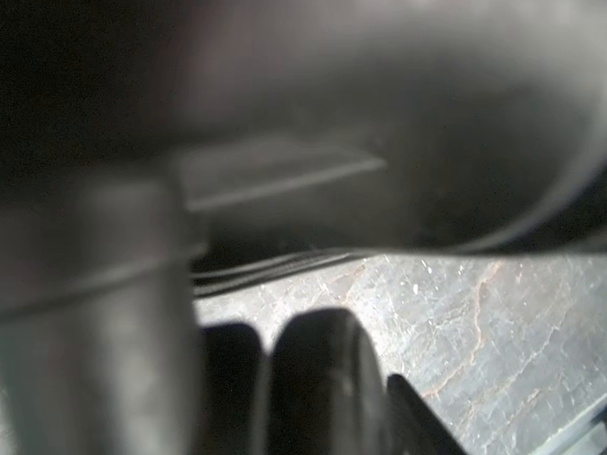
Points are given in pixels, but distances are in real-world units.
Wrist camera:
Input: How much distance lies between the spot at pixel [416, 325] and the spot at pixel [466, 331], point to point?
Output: Roughly 52 mm
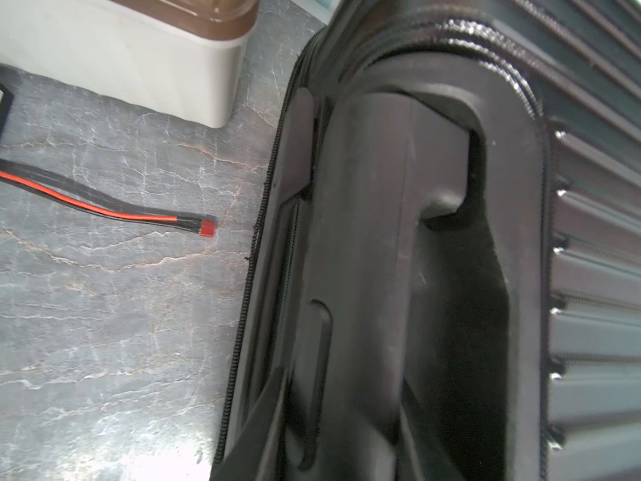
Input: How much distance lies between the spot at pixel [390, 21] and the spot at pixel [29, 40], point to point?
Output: Roughly 208 mm
